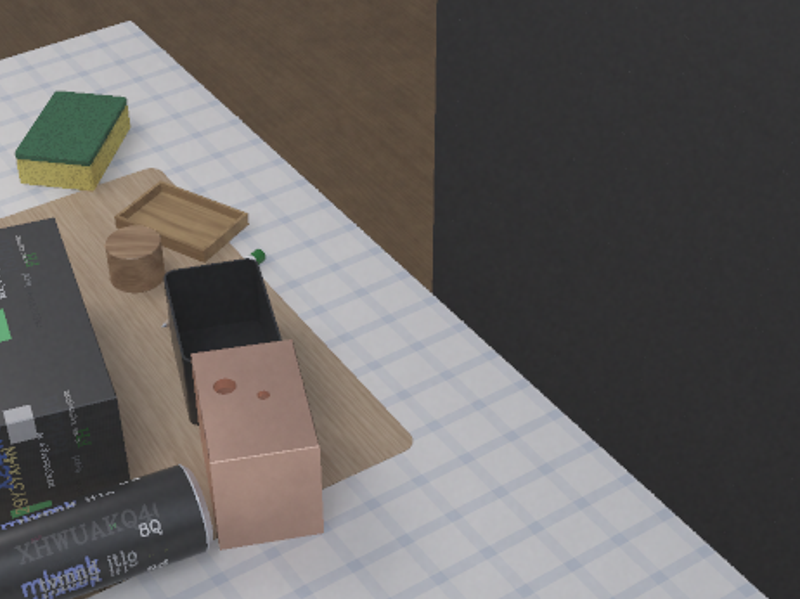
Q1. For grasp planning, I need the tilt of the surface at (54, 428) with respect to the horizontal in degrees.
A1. 90

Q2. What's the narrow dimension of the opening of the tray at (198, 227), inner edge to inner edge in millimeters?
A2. 50

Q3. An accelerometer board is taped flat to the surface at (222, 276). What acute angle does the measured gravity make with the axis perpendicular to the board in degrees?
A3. 90

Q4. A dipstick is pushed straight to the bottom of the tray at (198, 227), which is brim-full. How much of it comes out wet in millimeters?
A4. 8

